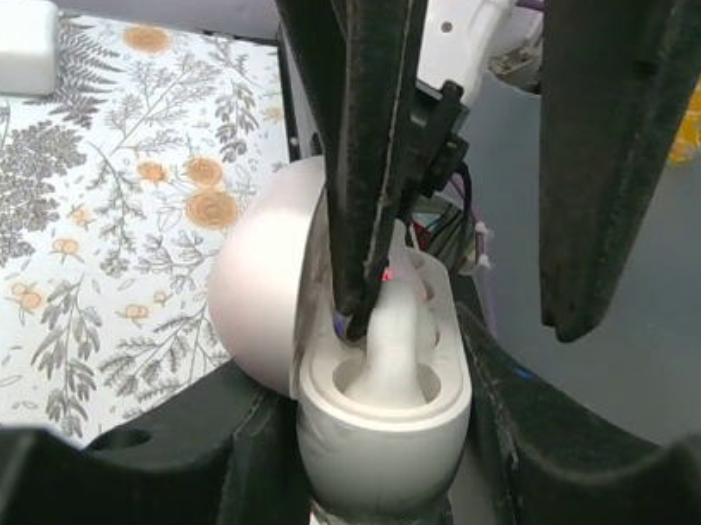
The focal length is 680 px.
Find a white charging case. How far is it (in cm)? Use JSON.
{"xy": [384, 422], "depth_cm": 8.3}
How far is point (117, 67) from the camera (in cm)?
58.1
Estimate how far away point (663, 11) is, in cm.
8.5
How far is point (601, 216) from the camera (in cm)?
9.4
